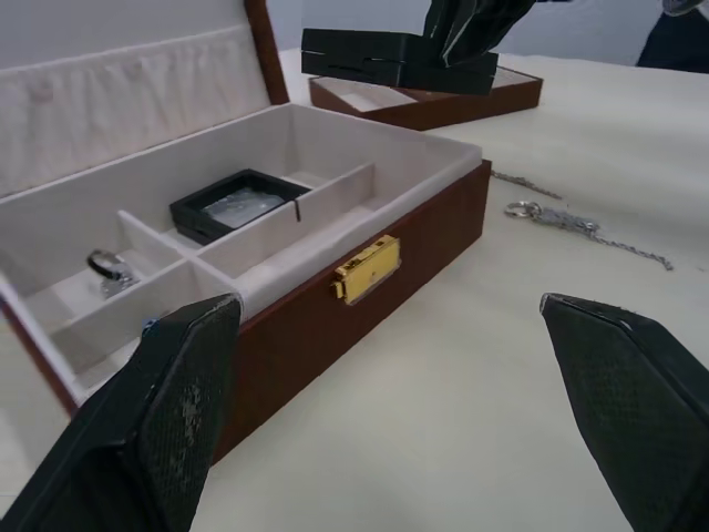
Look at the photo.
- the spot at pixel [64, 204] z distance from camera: 9 in
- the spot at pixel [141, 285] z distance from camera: 8 in
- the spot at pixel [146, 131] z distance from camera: 11 in
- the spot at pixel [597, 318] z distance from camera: 3 in
